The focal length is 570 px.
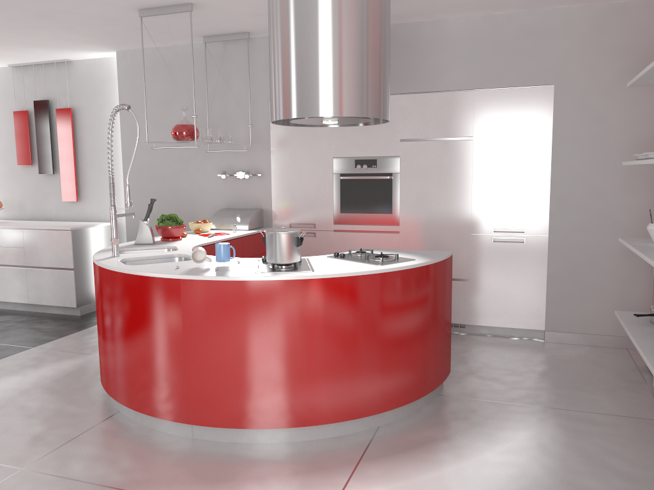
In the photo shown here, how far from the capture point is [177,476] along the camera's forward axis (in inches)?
103

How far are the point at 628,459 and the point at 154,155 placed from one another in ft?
15.3

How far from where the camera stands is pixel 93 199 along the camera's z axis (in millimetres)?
6166

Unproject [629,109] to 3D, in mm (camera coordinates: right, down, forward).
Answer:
(2246, -1008, 4207)

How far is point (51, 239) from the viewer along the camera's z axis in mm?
5553

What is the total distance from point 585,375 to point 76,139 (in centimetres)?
542

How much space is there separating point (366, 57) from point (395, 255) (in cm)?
109

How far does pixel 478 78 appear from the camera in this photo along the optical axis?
4.53 m

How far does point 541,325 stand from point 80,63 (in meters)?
5.26

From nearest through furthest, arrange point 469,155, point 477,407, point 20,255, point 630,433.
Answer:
point 630,433 < point 477,407 < point 469,155 < point 20,255

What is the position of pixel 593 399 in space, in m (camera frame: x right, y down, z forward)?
(1.62, 0.94, 3.43)

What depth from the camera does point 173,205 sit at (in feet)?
18.4

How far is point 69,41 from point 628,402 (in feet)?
17.5

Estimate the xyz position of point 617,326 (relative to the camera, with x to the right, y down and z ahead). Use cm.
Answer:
(226, 64, 442)

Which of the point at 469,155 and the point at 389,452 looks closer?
the point at 389,452

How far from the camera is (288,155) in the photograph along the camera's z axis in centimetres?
514

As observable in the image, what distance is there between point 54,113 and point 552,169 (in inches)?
202

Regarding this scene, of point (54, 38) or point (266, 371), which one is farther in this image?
point (54, 38)

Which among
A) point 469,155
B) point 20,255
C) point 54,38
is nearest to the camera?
point 469,155

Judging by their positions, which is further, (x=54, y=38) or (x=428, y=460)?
(x=54, y=38)

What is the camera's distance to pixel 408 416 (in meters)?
3.22

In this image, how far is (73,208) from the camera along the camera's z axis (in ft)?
20.6

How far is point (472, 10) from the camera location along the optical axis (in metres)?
4.33
